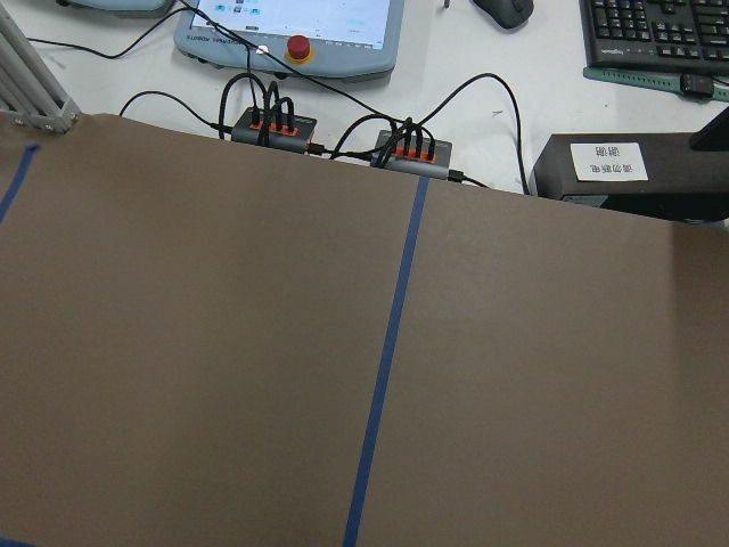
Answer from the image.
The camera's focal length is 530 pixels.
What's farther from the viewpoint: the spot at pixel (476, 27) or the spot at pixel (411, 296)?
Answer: the spot at pixel (476, 27)
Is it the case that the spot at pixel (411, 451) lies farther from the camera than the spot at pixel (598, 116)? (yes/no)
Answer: no
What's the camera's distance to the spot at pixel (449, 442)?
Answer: about 44.4cm
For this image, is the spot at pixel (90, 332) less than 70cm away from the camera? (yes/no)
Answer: yes
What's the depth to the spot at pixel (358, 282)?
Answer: about 49.7cm
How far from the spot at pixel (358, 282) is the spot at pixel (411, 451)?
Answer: about 15.8cm
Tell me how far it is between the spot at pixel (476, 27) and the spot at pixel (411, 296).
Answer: about 46.9cm
